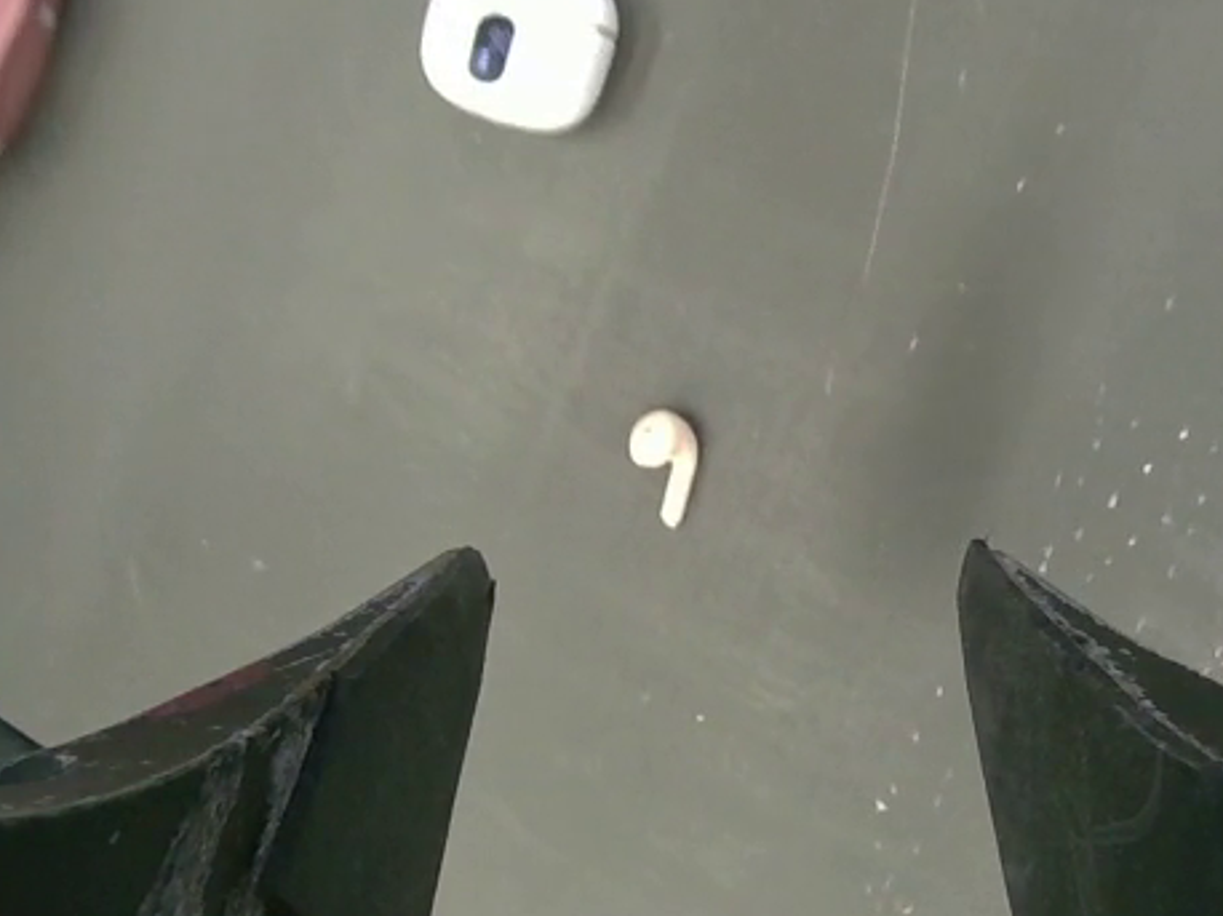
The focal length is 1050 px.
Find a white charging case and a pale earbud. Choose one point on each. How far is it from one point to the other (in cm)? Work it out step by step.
White charging case: pixel (522, 28), depth ≈ 27.5 cm
Pale earbud: pixel (663, 441), depth ≈ 28.4 cm
Offset across the image ≈ 11.5 cm
Depth offset = 28.4 - 27.5 = 0.9 cm
Straight-line distance = sqrt(offset across the image^2 + depth offset^2) = sqrt(11.5^2 + 0.9^2) = 11.5 cm
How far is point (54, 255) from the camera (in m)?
0.352
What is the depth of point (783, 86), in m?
0.280
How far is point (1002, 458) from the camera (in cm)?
27.0
